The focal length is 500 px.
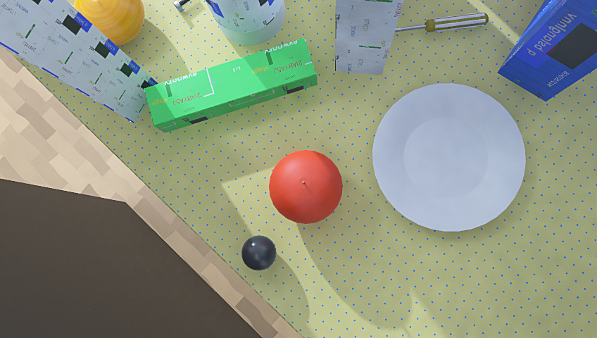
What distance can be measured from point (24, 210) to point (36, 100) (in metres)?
0.799

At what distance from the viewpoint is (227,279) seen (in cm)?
145.5

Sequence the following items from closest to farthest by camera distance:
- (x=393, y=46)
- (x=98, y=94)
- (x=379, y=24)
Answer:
(x=379, y=24), (x=98, y=94), (x=393, y=46)

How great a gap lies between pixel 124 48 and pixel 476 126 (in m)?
0.445

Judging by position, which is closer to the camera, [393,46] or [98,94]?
[98,94]

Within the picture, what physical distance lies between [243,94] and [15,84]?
1.325 m

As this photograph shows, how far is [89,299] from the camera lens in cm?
81.2

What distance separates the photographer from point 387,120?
582 mm

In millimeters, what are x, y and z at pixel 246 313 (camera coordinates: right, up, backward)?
(-151, -414, -1438)

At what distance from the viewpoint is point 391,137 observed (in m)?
0.584

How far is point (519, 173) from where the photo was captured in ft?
1.847

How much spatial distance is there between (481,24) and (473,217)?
23.2 cm

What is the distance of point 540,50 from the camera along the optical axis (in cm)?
50.4

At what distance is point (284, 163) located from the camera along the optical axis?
53.6 centimetres

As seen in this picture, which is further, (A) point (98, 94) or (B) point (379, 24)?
(A) point (98, 94)

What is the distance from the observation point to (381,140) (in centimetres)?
58.0

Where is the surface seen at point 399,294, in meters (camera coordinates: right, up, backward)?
(0.115, -0.143, -0.570)
